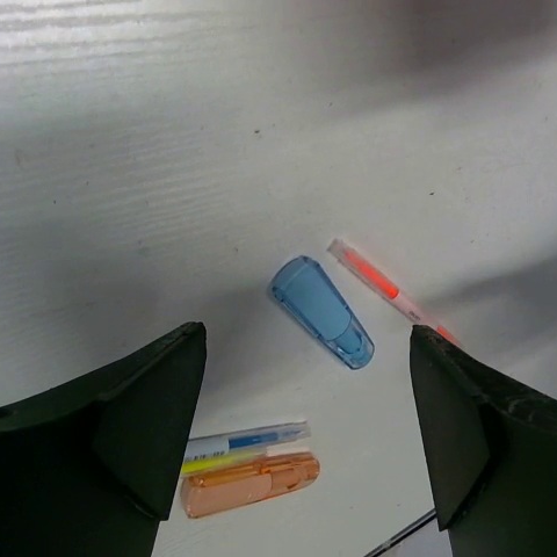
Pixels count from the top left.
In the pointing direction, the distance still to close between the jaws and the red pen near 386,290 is 8.3 centimeters.
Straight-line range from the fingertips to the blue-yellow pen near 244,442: 13.3 centimeters.
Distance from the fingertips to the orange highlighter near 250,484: 14.9 centimeters.
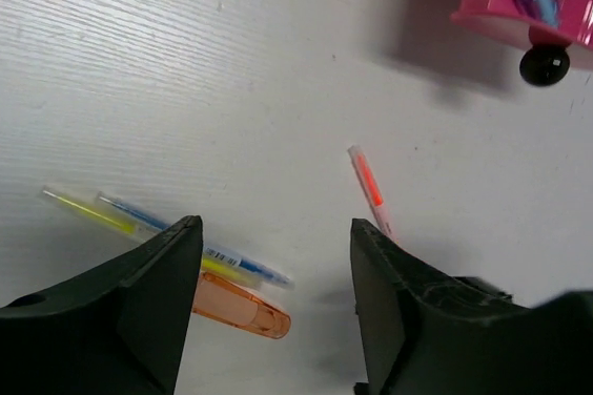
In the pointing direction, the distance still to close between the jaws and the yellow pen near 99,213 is 5.6 centimeters.
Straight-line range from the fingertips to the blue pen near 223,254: 14.1 centimeters.
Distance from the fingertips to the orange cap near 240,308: 15.8 centimeters.
